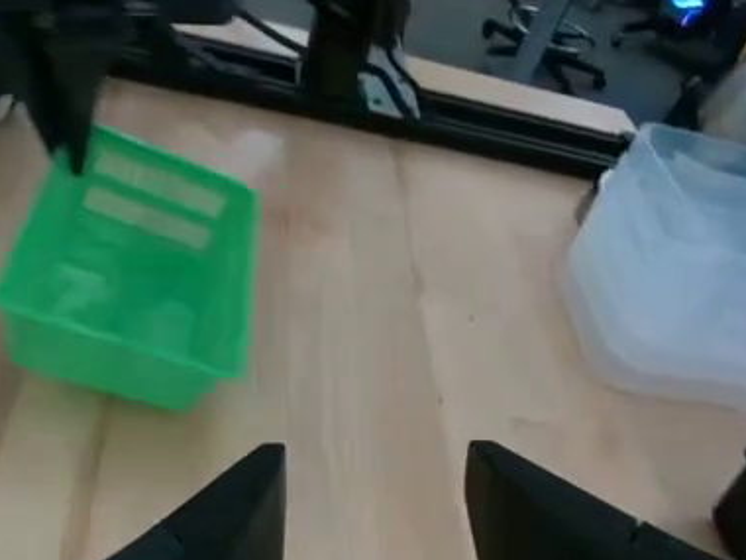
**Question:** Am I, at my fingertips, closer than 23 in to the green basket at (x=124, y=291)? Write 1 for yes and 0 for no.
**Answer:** 1

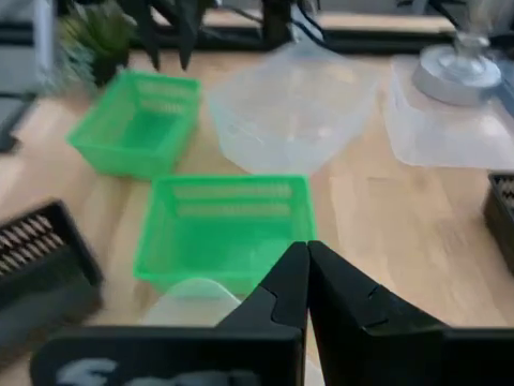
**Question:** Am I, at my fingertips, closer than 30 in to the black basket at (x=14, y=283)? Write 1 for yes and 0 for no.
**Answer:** 1

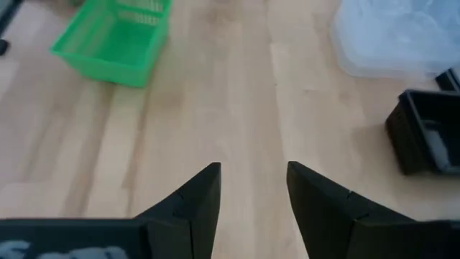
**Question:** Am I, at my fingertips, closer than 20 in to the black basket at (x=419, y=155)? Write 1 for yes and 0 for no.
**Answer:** 1

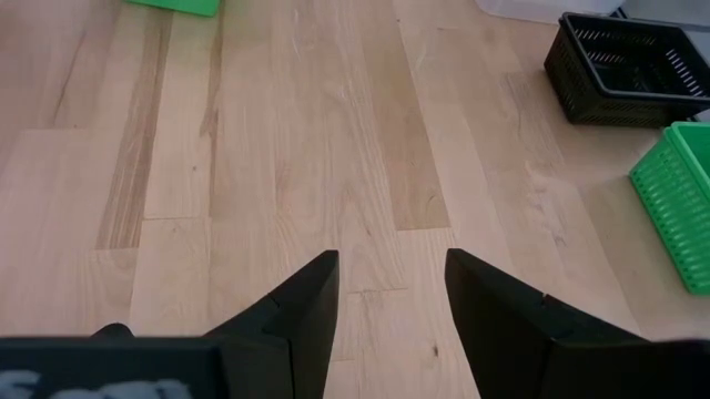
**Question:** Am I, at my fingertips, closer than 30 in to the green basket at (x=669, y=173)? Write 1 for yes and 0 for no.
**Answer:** 1

